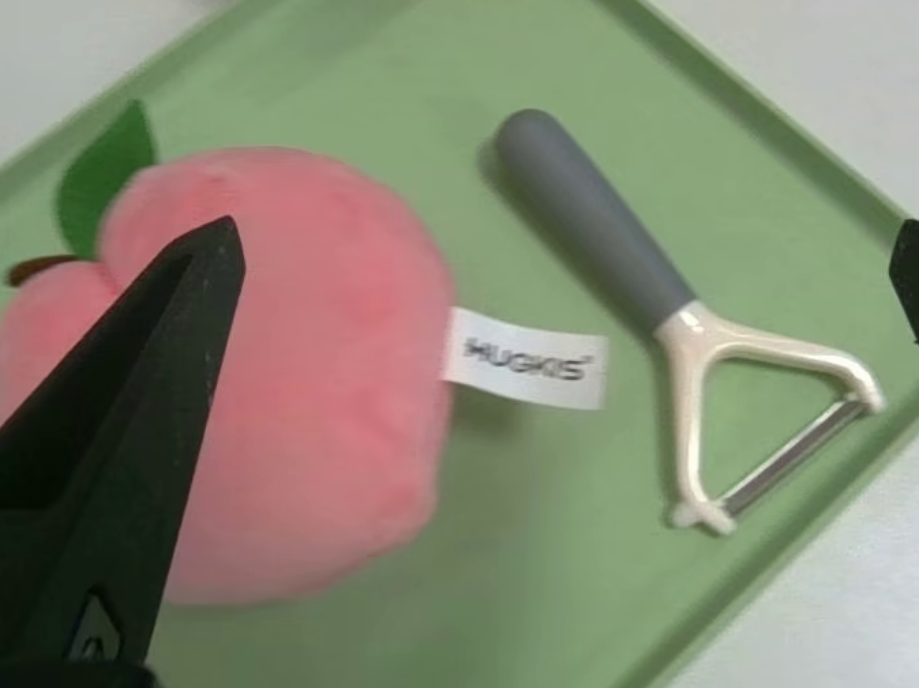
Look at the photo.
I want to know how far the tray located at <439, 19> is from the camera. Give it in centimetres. 33.1
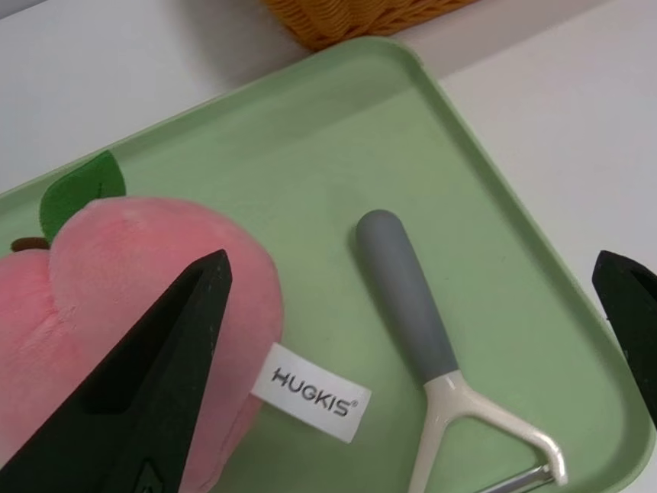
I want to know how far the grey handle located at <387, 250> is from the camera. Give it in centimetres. 22.9
